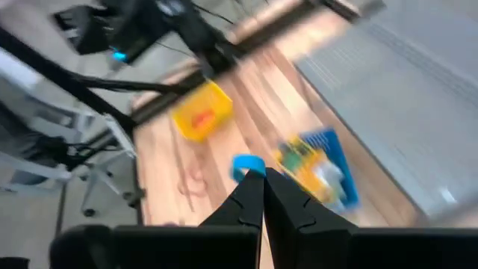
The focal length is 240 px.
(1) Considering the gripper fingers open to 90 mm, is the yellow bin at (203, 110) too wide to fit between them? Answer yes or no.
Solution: yes
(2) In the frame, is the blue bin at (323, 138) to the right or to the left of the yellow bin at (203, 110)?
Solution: right
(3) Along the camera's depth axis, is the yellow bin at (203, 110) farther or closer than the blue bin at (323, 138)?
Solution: farther
